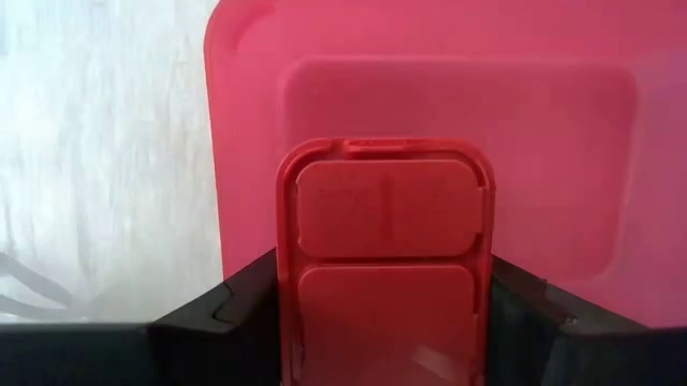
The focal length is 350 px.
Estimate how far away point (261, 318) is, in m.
0.068
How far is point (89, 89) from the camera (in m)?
0.158
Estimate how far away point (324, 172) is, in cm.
7.4
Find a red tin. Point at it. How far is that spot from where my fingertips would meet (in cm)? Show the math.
Where the fingertips would meet: pixel (378, 257), depth ≈ 11.0 cm
Red tin: pixel (388, 257), depth ≈ 7.8 cm
Forward = object depth − fingertip depth = 7.8 − 11.0 = -3.2 cm
Right of the fingertips ≈ -0.1 cm
Down from the fingertips ≈ -0.5 cm
Straight-line distance = √(forward² + right² + down²) = √((-3.2)² + (-0.1)² + (-0.5)²) = 3.2 cm
